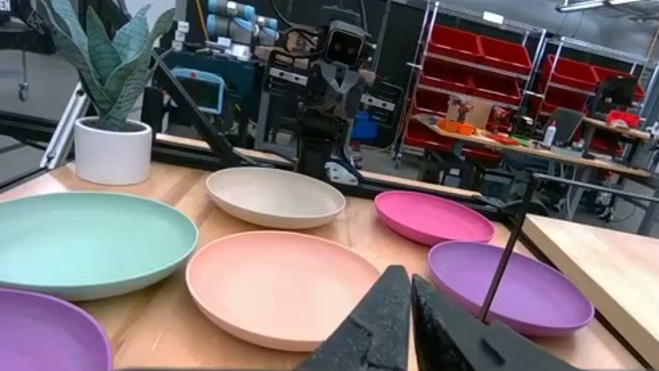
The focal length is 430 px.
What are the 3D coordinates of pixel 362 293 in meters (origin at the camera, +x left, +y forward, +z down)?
(-0.035, 0.448, 0.113)

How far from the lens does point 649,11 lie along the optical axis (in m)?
4.09

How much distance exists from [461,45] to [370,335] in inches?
154.26

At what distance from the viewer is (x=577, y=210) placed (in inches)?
143.60

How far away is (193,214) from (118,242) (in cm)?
12.1

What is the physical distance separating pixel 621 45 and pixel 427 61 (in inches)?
86.87

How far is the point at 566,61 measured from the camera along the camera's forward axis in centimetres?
365.8

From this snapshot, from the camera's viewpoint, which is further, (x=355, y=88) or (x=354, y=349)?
(x=355, y=88)

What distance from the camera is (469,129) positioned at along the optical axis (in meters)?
3.07

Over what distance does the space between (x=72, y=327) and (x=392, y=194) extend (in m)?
0.51

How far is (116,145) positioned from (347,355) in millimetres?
606

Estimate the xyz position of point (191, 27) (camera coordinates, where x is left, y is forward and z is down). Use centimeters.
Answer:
(100.3, 331.9, -115.8)

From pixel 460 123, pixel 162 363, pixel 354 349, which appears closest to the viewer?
pixel 354 349

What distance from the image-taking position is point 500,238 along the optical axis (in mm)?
683

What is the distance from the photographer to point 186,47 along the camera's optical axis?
105.47 inches

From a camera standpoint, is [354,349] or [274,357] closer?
[354,349]

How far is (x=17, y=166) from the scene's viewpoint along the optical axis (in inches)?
25.51

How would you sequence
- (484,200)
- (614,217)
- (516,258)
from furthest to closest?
(614,217)
(484,200)
(516,258)

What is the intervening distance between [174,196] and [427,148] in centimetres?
288.5

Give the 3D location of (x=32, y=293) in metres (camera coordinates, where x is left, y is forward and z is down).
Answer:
(0.213, 0.321, 0.078)

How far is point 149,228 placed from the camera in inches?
18.90

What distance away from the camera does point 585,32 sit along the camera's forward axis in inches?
166.89

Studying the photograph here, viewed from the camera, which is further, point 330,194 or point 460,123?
point 460,123
